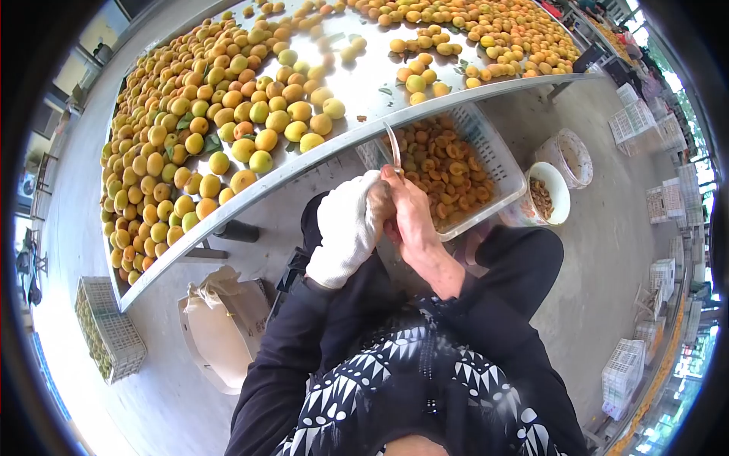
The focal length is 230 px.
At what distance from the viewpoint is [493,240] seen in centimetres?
56.7

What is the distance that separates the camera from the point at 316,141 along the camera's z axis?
368mm

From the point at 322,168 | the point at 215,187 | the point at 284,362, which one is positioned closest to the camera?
the point at 284,362

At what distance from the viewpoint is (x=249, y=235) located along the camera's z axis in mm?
723

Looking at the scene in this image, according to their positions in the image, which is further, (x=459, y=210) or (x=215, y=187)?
(x=459, y=210)

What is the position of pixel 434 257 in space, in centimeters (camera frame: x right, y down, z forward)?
(7.0, 1.7, 26.5)

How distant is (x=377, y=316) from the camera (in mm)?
404

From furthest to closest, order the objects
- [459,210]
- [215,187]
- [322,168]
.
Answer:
[322,168] → [459,210] → [215,187]

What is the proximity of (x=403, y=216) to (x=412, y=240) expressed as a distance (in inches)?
1.16

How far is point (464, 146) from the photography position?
68.9 cm

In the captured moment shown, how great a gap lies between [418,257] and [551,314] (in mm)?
997

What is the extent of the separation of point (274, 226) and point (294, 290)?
1.847ft

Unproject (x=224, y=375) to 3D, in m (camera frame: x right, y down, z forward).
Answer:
(-0.415, 0.369, 0.476)

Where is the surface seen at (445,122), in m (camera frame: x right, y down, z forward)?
(0.251, -0.421, 0.713)

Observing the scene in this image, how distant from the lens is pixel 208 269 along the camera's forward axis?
82.6 cm

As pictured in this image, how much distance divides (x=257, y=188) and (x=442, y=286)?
0.313 meters

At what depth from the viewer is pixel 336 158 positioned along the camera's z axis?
2.689 ft

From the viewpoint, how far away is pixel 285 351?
0.874 ft

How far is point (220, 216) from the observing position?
0.332 m

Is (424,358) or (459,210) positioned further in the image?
(459,210)

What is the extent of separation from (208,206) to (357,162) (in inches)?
22.42

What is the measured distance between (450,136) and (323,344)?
700 millimetres

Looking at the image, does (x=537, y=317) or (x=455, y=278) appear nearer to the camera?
(x=455, y=278)
